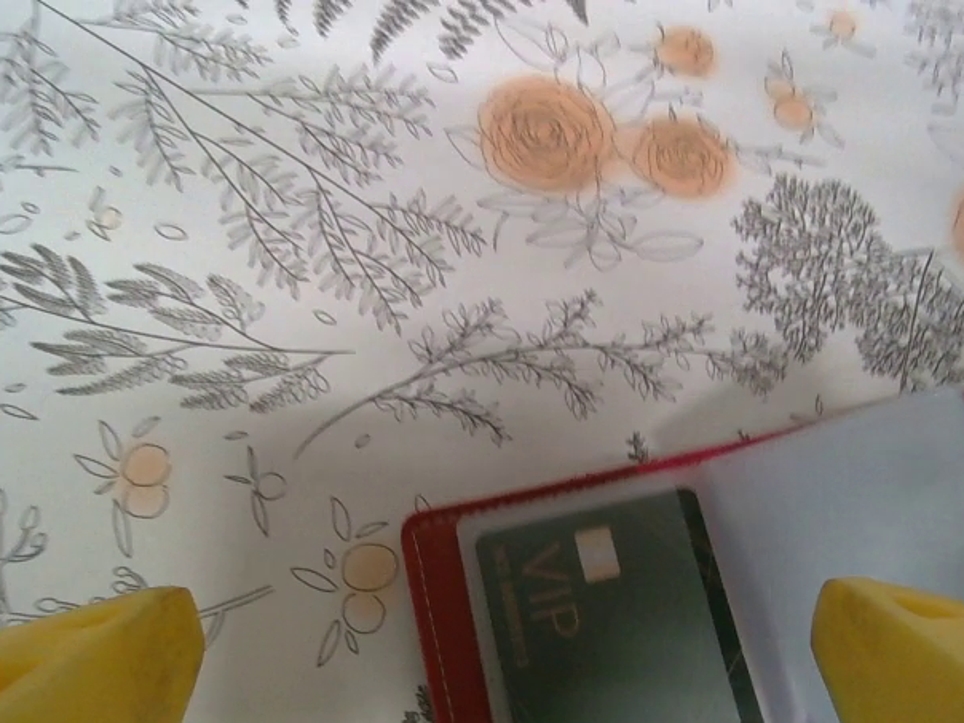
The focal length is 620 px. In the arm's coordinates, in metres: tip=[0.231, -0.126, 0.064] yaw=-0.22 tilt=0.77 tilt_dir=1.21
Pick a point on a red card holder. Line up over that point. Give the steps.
Red card holder: at (431, 551)
Going straight down, the gripper lands at: (478, 602)
Gap right in the image ≈ -0.011 m
Gap up in the image ≈ 0.011 m
Image right, in the arm's axes = (cos(yaw), sin(yaw)) = (cos(-0.22), sin(-0.22)) = (0.976, -0.218)
Image up, in the arm's axes = (-sin(yaw), cos(yaw)) = (0.218, 0.976)
Move = gap right · image right + gap up · image up = -0.011 · (0.976, -0.218) + 0.011 · (0.218, 0.976) = (-0.008, 0.013) m
Target = tip + move = (0.231, -0.126) + (-0.008, 0.013) = (0.223, -0.113) m
Length of the move = √((-0.008)² + 0.013²) = 0.015 m
Already lined up (within 0.02 m)? 0.015 < 0.02, so yes
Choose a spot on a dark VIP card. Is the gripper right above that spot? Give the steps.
Dark VIP card: at (623, 669)
Going straight down, the gripper lands at: (478, 602)
Gap right in the image ≈ 0.031 m
Gap up in the image ≈ -0.015 m
Image right, in the arm's axes = (cos(yaw), sin(yaw)) = (cos(-0.22), sin(-0.22)) = (0.976, -0.218)
Image up, in the arm's axes = (-sin(yaw), cos(yaw)) = (0.218, 0.976)
Move = gap right · image right + gap up · image up = 0.031 · (0.976, -0.218) + (-0.015) · (0.218, 0.976) = (0.027, -0.021) m
Target = tip + move = (0.231, -0.126) + (0.027, -0.021) = (0.258, -0.147) m
Length of the move = √(0.027² + (-0.021)²) = 0.034 m
Lined up (within 0.02 m)? 0.034 ≥ 0.02, so no
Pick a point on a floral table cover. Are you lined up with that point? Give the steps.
Floral table cover: at (335, 267)
Going straight down, the gripper lands at: (478, 602)
Gap right in the image ≈ -0.037 m
Gap up in the image ≈ 0.084 m
Image right, in the arm's axes = (cos(yaw), sin(yaw)) = (cos(-0.22), sin(-0.22)) = (0.976, -0.218)
Image up, in the arm's axes = (-sin(yaw), cos(yaw)) = (0.218, 0.976)
Move = gap right · image right + gap up · image up = -0.037 · (0.976, -0.218) + 0.084 · (0.218, 0.976) = (-0.018, 0.090) m
Target = tip + move = (0.231, -0.126) + (-0.018, 0.090) = (0.213, -0.036) m
Length of the move = √((-0.018)² + 0.090²) = 0.092 m
Lined up (within 0.02 m)? 0.092 ≥ 0.02, so no
